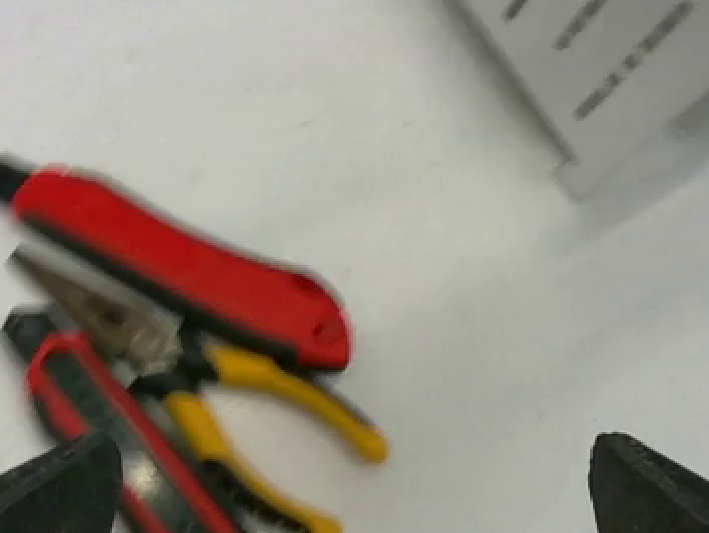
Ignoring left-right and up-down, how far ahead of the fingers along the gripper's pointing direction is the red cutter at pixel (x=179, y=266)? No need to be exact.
14 centimeters
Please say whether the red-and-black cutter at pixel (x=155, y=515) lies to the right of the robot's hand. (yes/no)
no
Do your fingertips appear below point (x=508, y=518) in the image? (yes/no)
no
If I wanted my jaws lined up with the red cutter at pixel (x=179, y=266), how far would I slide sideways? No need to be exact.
left by 7 centimeters
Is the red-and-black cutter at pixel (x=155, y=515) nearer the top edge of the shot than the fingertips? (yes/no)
no
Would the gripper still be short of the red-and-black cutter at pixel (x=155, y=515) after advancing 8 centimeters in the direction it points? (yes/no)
no
